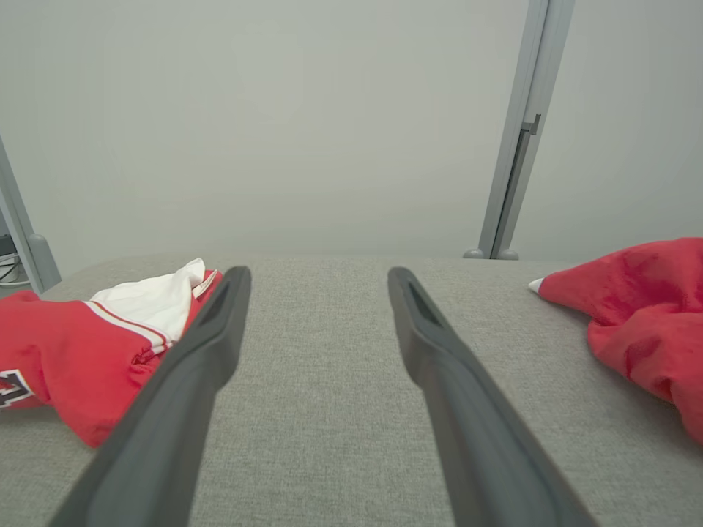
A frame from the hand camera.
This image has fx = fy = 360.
What's the camera's distance to the jersey @ 45,351 in centimeters? A rough figure will do. Write numbers in words.
Twenty-one centimetres.
how far away is the red garment @ 689,329 from the camera in this shot
(in centimeters) A rough figure will do. Write numbers in words.
Twenty-one centimetres.
what is distance of the point at 336,496 to the camera
(in centimeters) A rough figure will do. Write numbers in words.
Nineteen centimetres.
